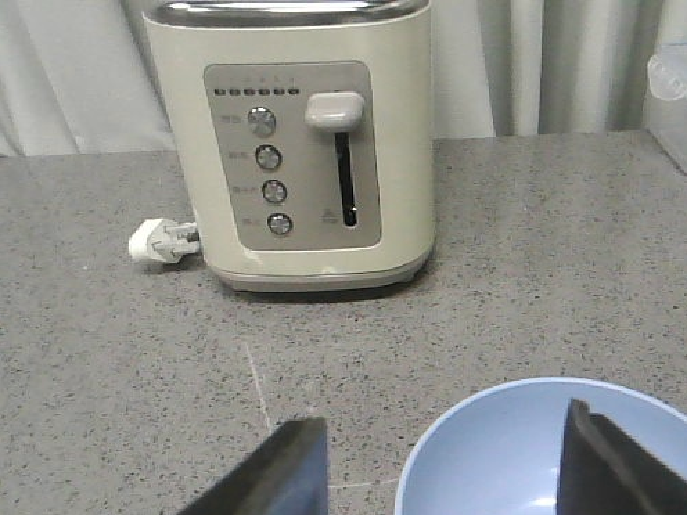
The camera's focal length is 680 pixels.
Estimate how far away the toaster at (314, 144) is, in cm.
37.5
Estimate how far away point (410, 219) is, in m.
0.409
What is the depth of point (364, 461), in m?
0.334
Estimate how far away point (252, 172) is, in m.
0.374
